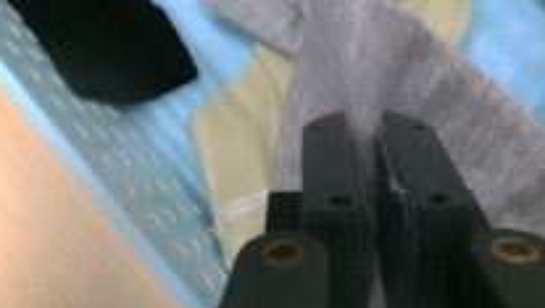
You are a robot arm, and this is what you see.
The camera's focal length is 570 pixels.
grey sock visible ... true
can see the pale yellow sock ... true
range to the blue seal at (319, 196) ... blue seal not found
